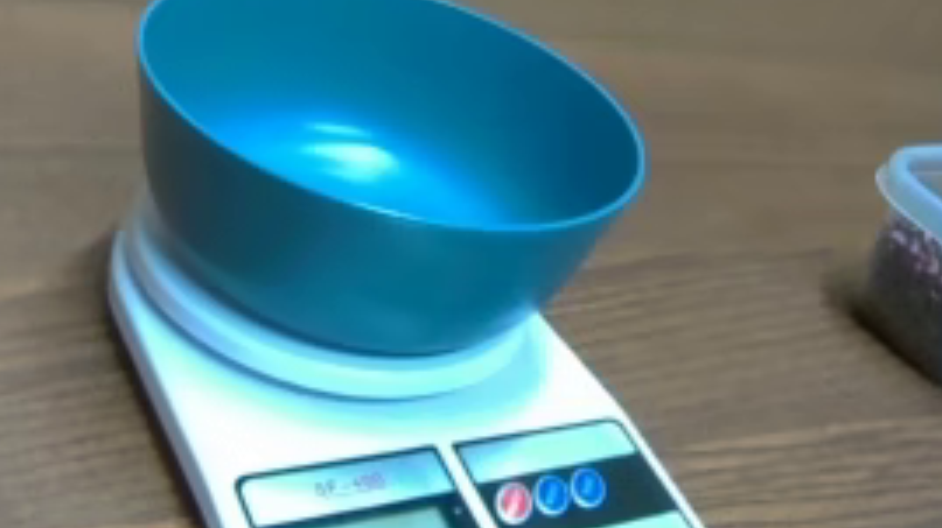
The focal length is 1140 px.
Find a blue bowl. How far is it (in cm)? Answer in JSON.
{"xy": [390, 155], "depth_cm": 44.8}
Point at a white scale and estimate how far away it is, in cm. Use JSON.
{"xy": [446, 512], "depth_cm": 33.0}
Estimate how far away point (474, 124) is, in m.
0.438
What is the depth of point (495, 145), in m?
0.433
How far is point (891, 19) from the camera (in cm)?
91.8
